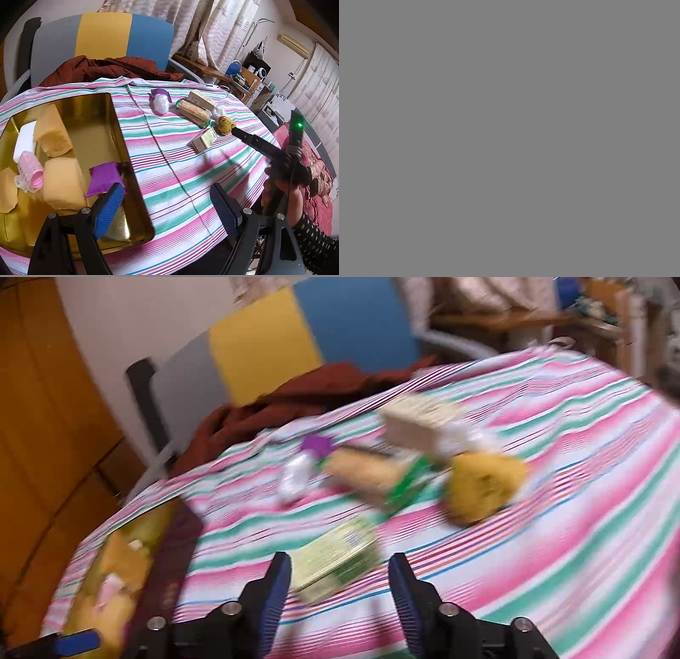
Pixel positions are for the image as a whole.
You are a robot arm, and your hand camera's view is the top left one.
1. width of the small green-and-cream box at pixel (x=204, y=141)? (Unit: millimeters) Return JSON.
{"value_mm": 35}
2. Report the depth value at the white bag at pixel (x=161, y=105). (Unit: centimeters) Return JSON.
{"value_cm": 32}
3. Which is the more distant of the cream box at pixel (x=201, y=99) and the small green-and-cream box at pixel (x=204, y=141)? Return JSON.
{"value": "cream box"}
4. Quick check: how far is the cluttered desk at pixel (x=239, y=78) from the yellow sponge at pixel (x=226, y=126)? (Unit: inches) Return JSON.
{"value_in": 68}
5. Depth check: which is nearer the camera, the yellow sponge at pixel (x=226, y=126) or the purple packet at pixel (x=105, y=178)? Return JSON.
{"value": "purple packet"}
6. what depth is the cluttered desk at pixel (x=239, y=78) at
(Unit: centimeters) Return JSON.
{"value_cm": 148}
